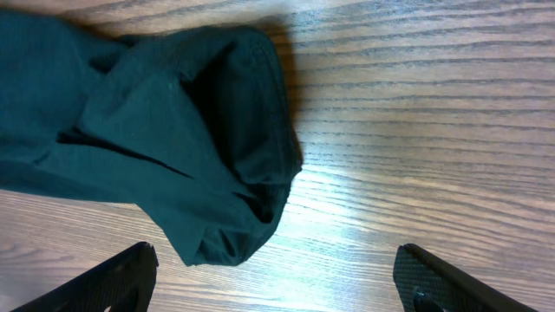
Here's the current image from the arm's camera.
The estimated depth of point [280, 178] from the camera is 0.194 metres.
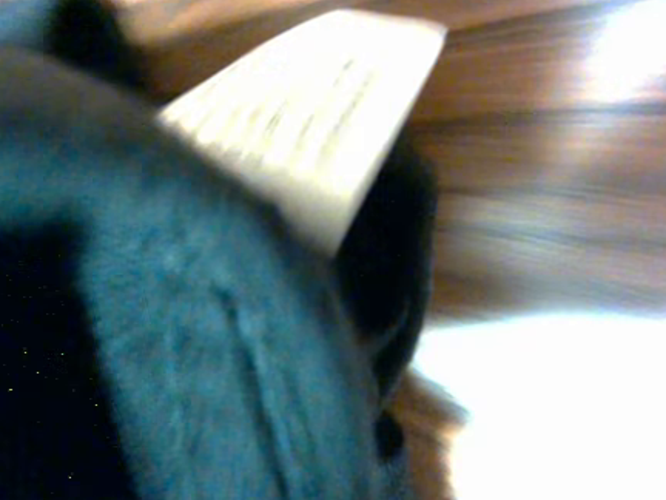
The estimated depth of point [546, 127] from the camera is 0.066 metres.
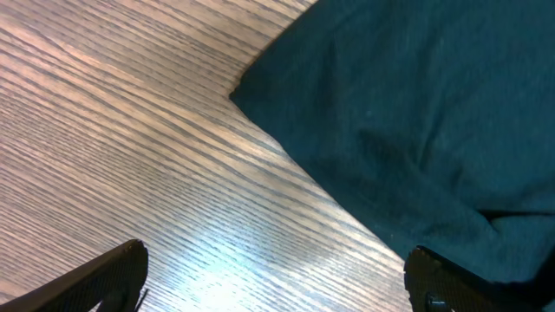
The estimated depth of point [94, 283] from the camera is 0.069 metres.
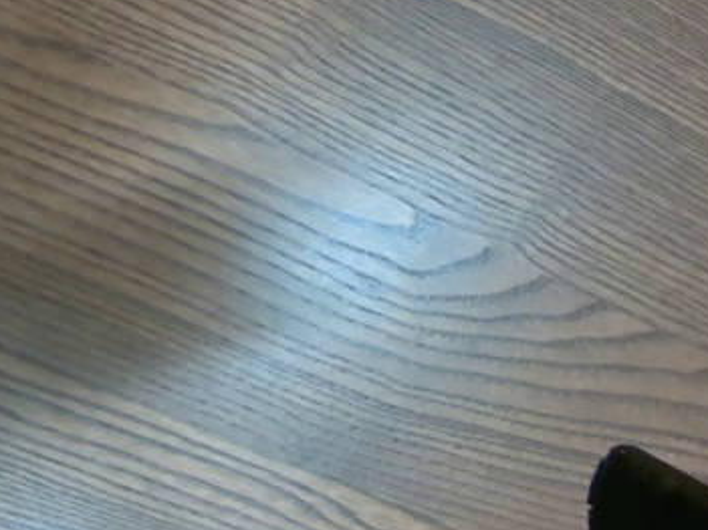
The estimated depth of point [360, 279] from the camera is 0.282 metres.
